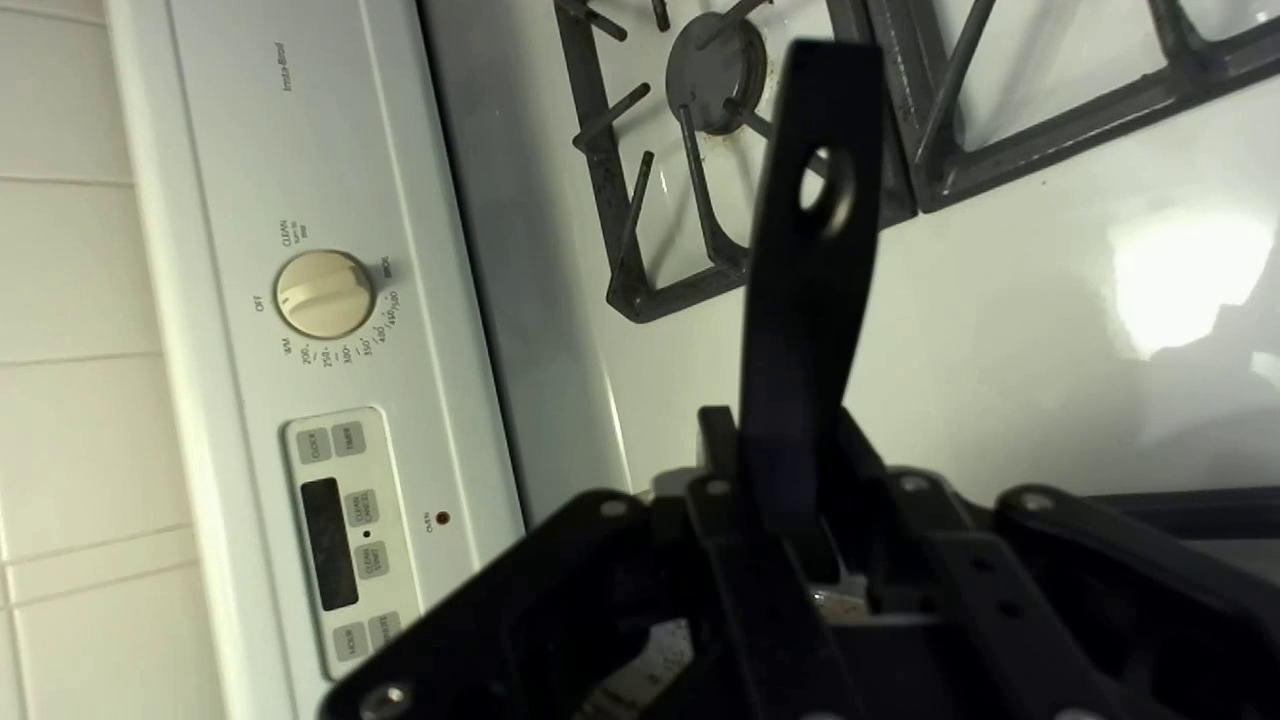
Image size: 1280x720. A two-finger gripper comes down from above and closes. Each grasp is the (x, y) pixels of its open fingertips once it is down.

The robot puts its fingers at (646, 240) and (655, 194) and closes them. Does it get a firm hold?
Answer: No

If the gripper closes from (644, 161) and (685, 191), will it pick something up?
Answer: No

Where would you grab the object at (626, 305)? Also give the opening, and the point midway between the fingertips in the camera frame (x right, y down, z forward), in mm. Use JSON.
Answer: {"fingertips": [[615, 255], [652, 288]], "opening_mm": 47, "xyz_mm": [-9, -69, 534]}

